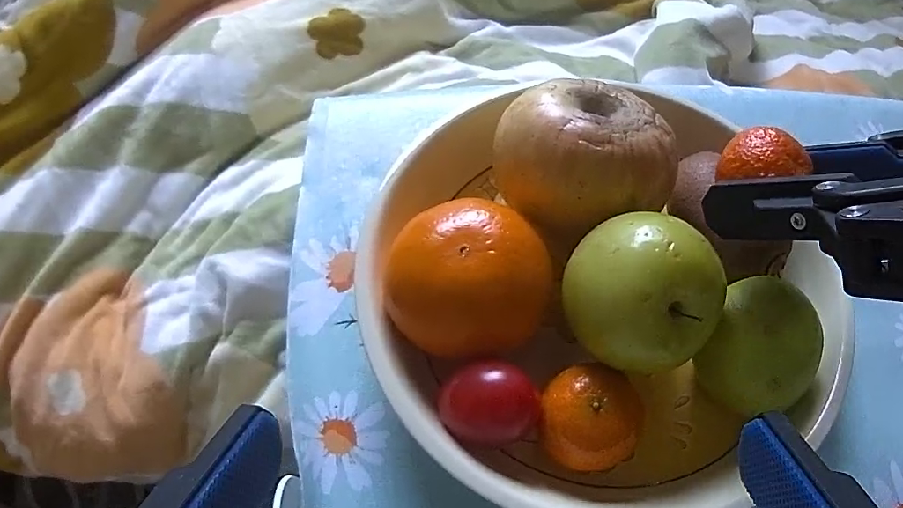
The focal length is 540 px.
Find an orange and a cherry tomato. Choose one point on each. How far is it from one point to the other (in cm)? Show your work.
Orange: at (470, 276), depth: about 16.8 cm
Cherry tomato: at (489, 402), depth: about 16.3 cm
Offset in the image plane: about 4.0 cm
Depth offset = 16.8 - 16.3 = 0.5 cm
Distance = sqrt(offset in the image plane^2 + depth offset^2) = sqrt(4.0^2 + 0.5^2) = 4.0 cm
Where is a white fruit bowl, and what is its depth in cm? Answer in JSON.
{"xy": [680, 482], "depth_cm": 17.7}
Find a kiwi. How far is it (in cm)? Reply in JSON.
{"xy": [743, 260], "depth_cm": 20.4}
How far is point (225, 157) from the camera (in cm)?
49.0
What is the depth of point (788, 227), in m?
0.140
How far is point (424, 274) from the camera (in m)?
0.169
